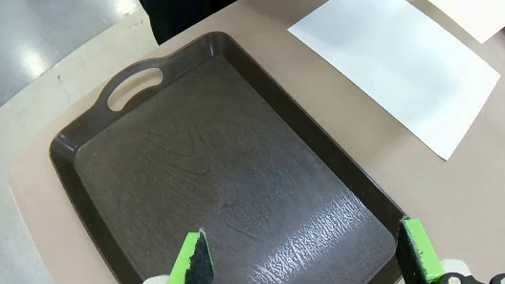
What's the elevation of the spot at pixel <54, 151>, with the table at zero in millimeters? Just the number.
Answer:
25
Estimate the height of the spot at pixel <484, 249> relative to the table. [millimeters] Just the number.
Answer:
0
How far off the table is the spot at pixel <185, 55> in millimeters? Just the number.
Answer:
21
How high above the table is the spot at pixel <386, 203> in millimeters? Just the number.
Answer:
23
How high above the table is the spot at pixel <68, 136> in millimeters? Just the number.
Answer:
19
